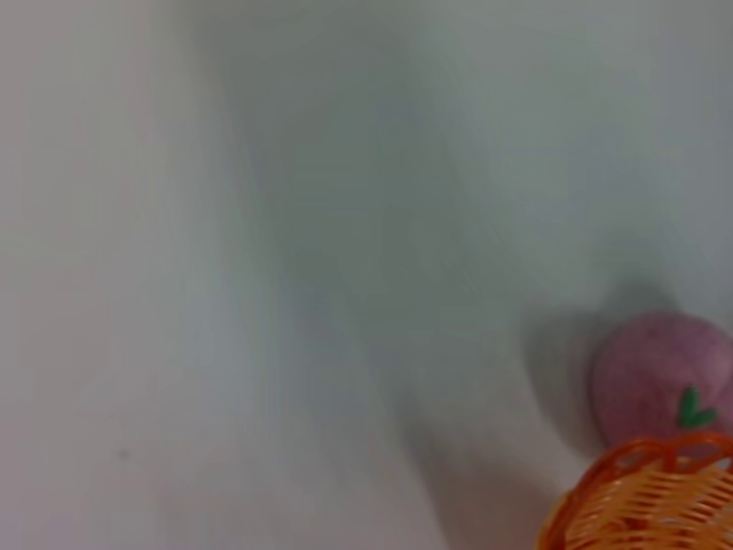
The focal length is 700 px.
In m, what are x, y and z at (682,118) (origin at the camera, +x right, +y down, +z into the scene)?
(0.165, -0.082, 0.361)

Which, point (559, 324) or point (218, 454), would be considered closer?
point (218, 454)

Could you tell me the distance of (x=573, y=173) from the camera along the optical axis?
1.047 feet

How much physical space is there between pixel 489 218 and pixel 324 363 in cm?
9.8

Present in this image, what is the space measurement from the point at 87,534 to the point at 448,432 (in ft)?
0.419

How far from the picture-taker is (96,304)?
21.7cm

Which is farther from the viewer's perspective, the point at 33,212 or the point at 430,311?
the point at 430,311

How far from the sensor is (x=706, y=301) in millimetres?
338

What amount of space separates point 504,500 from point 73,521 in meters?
0.152

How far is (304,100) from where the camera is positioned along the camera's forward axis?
265 millimetres

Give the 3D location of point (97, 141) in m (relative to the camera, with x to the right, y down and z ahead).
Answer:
(-0.085, -0.044, 0.228)

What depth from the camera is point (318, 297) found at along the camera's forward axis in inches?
9.86

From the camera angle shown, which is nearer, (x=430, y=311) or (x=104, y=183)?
(x=104, y=183)

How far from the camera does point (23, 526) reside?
19.6 centimetres

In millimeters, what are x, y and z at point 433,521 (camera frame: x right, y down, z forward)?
(27, 88, 252)

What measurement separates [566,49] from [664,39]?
0.237 ft

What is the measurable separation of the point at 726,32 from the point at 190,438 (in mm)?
363

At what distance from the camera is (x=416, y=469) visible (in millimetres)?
254

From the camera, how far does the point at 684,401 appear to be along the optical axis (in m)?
0.260

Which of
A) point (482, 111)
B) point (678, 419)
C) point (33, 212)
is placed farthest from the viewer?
point (482, 111)

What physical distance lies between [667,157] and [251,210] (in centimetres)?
22.0

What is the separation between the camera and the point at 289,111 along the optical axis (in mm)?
261

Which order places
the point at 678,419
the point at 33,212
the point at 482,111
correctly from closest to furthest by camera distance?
1. the point at 33,212
2. the point at 678,419
3. the point at 482,111
